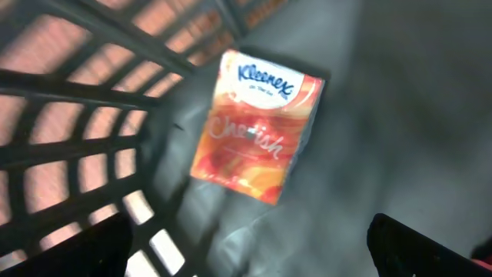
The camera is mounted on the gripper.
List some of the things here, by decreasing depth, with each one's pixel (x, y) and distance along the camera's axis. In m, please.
- orange Kleenex tissue pack: [260, 116], 0.134 m
- black plastic basket: [106, 146], 0.132 m

